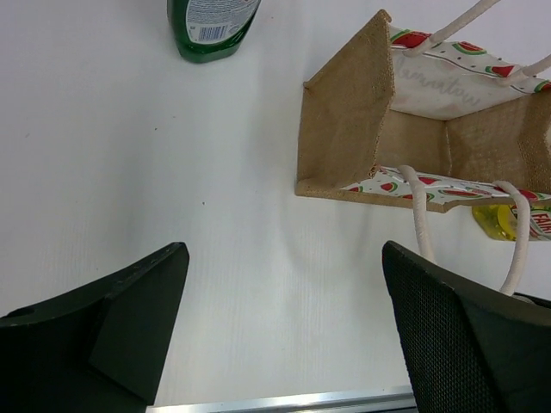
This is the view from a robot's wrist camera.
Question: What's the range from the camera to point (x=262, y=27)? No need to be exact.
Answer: It's roughly 40 centimeters from the lens.

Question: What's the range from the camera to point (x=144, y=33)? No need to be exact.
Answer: It's roughly 36 centimeters from the lens.

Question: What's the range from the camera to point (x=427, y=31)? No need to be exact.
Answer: It's roughly 48 centimeters from the lens.

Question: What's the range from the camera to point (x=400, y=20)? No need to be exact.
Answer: It's roughly 47 centimeters from the lens.

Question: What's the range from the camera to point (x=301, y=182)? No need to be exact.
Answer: It's roughly 38 centimeters from the lens.

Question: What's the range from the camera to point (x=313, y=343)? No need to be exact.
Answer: It's roughly 39 centimeters from the lens.

